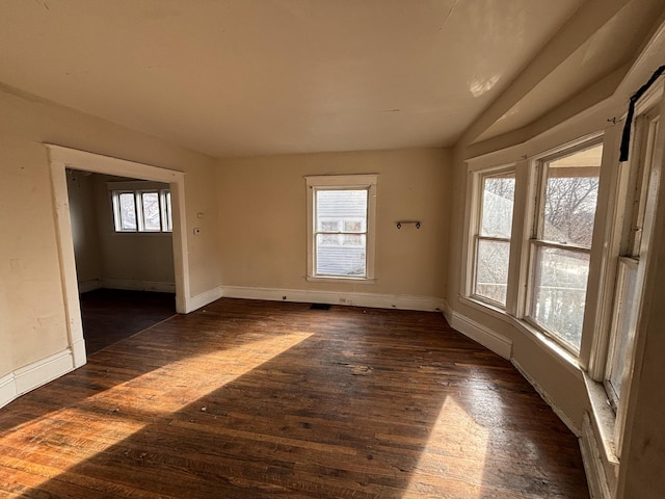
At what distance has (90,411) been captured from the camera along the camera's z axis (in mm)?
2107

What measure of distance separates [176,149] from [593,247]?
15.2ft

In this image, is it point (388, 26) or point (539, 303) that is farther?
point (539, 303)

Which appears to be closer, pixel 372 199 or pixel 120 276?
pixel 372 199

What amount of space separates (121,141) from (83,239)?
11.4 ft

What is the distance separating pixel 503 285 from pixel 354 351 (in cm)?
175

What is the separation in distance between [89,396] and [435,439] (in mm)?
2688

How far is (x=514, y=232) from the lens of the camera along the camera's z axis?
2.73 meters

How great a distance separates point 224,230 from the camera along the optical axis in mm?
4965

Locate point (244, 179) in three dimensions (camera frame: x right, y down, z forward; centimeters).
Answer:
(-148, -119, 475)

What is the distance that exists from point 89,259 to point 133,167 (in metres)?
3.53

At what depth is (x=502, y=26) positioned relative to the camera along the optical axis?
4.78 feet

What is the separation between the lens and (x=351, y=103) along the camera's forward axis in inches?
97.3

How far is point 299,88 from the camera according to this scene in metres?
2.18

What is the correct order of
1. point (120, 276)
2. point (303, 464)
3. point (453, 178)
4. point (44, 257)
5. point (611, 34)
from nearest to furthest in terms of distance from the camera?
point (611, 34) < point (303, 464) < point (44, 257) < point (453, 178) < point (120, 276)

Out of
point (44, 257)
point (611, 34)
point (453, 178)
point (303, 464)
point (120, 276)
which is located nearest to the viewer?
point (611, 34)

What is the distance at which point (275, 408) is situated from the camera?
2143mm

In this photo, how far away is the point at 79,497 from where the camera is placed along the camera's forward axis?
57.1 inches

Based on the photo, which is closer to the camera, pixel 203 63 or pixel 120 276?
pixel 203 63

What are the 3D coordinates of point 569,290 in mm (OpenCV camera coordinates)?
(1813, 313, 2145)

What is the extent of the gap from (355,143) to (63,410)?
3.96 m

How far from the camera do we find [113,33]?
4.98ft

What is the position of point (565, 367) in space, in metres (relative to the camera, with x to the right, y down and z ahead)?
(1.67, 0.84, 2.01)
